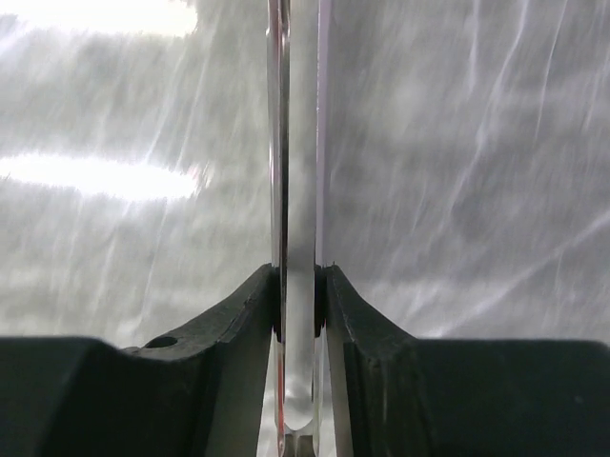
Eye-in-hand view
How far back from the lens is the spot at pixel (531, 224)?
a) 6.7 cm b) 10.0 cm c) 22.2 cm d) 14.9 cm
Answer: d
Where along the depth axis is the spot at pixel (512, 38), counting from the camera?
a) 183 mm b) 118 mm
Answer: b
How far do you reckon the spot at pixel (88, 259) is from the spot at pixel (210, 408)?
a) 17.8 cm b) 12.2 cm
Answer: b
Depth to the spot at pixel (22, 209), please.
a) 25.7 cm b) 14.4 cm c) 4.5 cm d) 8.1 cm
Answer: b
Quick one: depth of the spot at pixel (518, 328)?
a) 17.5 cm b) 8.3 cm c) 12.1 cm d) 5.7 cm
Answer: a
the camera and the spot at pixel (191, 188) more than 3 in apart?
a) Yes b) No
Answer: a
